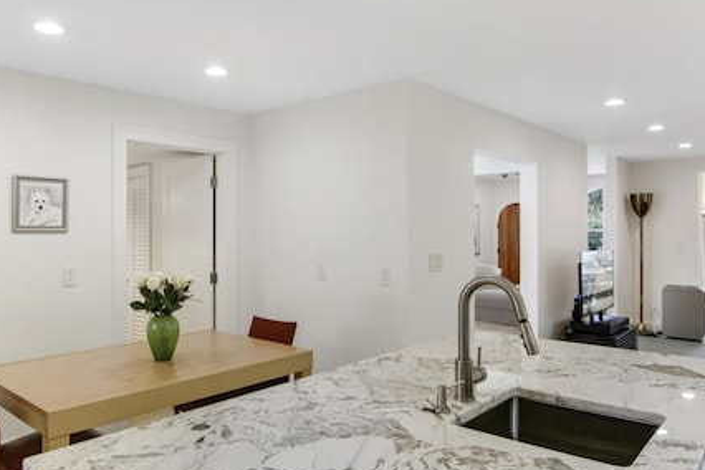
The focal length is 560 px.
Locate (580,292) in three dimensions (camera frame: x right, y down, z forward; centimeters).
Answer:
(223, 56, 555)

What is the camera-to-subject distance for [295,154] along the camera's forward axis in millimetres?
4157

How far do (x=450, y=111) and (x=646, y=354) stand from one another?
228 centimetres

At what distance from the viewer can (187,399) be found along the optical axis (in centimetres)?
238

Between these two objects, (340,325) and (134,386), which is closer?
(134,386)

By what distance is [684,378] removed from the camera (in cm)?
180

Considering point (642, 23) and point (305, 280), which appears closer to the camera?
point (642, 23)

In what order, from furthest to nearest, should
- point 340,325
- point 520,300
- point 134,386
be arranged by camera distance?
point 340,325, point 134,386, point 520,300

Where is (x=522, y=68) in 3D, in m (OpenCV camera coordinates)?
(1.01, -1.00, 3.34)

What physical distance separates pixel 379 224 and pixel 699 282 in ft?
20.0

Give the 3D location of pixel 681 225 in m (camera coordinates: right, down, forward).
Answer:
(4.48, -0.13, 7.75)

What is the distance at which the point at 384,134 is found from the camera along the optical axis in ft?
11.9

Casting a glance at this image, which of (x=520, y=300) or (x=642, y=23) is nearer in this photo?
(x=520, y=300)

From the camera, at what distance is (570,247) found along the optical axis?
5924 millimetres

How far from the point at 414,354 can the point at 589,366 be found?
596 millimetres

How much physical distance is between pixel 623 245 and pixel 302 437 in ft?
24.4

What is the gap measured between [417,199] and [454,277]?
2.37 ft

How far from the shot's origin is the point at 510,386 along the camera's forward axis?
166 cm

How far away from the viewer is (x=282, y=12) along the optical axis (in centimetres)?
245

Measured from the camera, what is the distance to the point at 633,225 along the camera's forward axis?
804 cm

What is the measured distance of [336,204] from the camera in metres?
3.88

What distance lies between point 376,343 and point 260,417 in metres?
2.33

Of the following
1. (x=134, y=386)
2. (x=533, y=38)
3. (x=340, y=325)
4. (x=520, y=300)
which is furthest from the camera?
(x=340, y=325)
